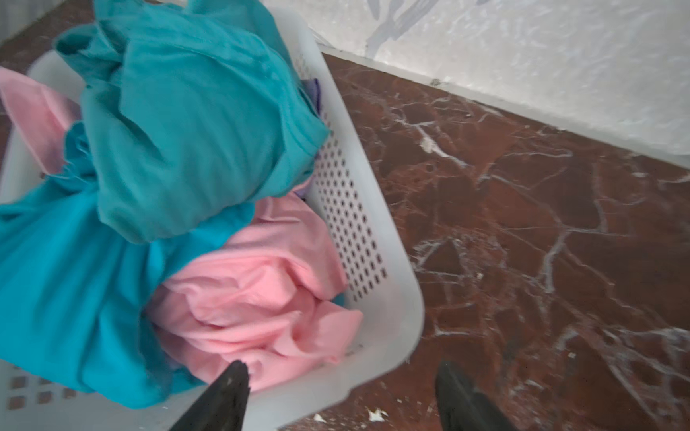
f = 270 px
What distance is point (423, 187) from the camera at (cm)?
33.1 cm
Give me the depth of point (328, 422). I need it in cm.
23.0 cm
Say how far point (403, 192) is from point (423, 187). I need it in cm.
2.6 cm
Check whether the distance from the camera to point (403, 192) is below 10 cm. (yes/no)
No
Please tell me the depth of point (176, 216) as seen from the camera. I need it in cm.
14.8 cm
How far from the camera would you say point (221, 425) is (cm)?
7.2 cm
